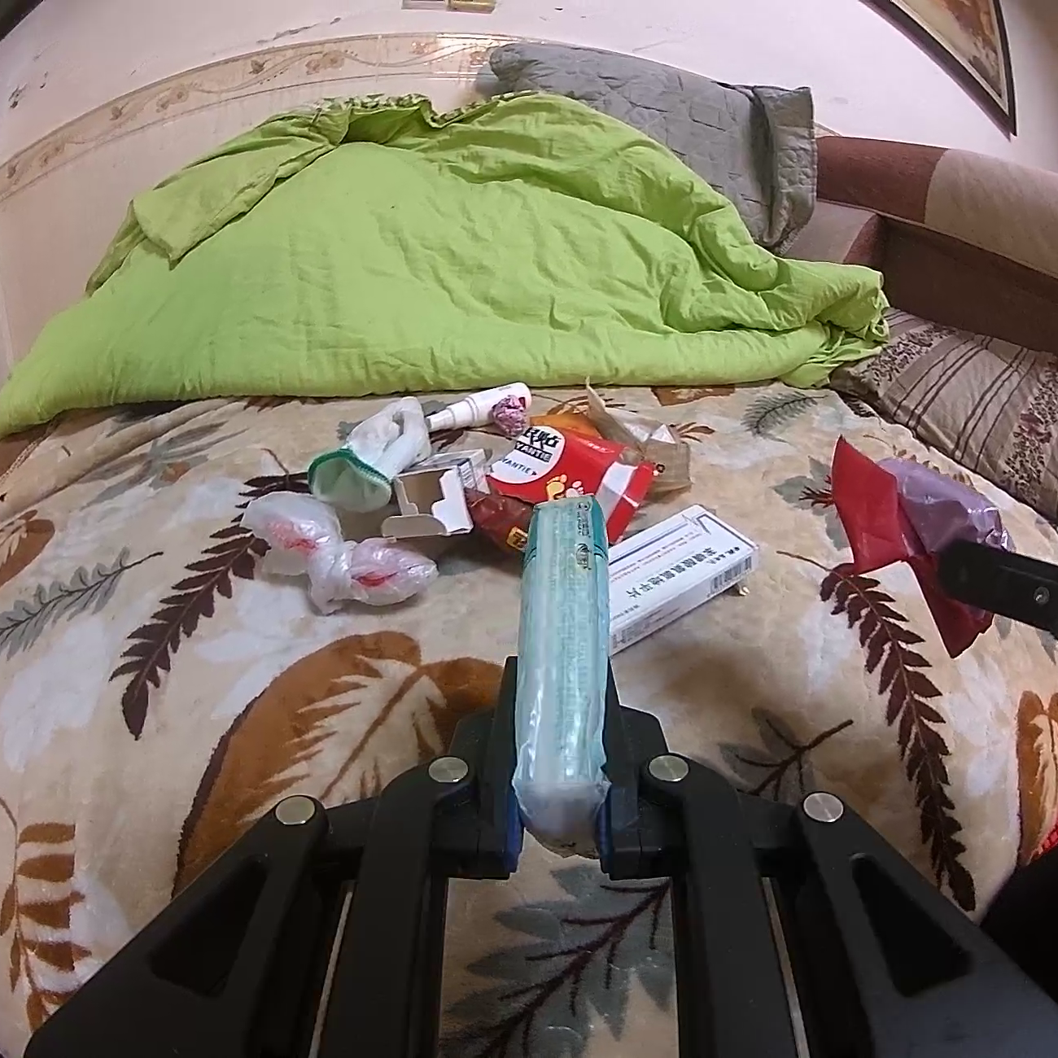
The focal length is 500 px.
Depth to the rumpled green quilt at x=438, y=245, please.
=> 508mm
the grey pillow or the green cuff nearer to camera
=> the green cuff
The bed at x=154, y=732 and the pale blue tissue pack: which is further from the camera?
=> the bed
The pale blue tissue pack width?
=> 17mm
